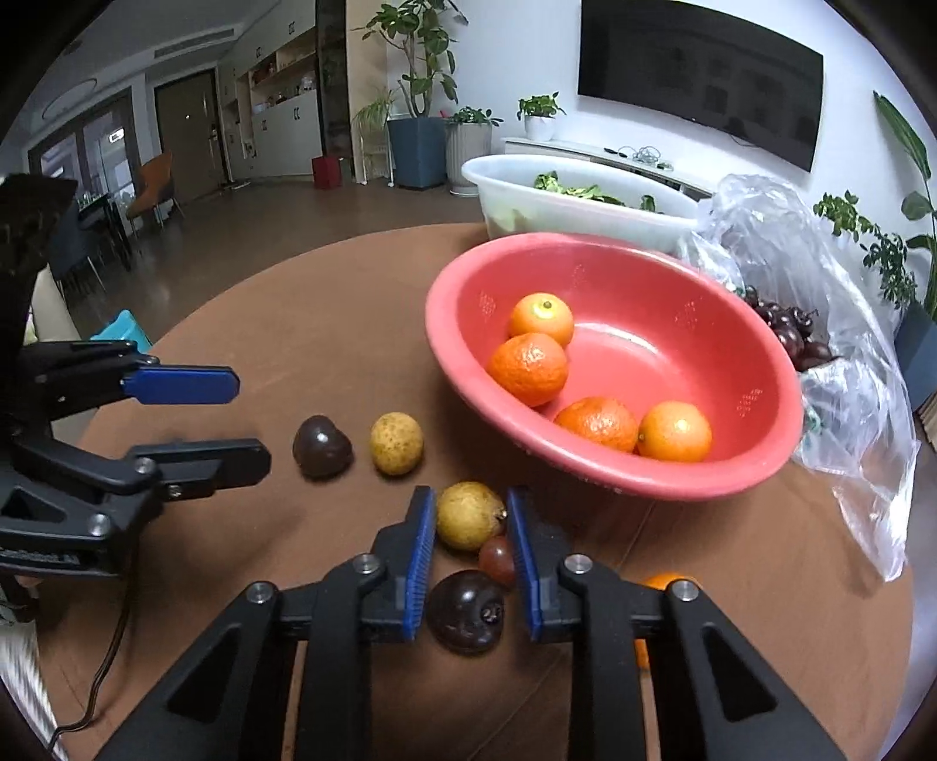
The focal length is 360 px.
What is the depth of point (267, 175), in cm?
309.4
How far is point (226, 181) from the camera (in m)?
3.480
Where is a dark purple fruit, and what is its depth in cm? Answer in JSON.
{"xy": [467, 603], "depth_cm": 10.5}
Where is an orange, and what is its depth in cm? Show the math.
Location: (528, 366)
Edge pixels: (503, 344), (561, 389)
Size in the image = √((561 − 503)² + (389 − 344)²) = 73 px
True size ≈ 3.6 cm
Distance from the camera = focal length × true size / size in the image = 360 × 3.6 / 73 = 17.8 cm
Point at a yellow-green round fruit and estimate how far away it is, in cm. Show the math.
Location: (395, 434)
Edge pixels: (396, 412), (396, 475)
Size in the image = 475 − 412 = 63 px
True size ≈ 2.8 cm
Distance from the camera = focal length × true size / size in the image = 360 × 2.8 / 63 = 16.0 cm
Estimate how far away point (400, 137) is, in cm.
187.4
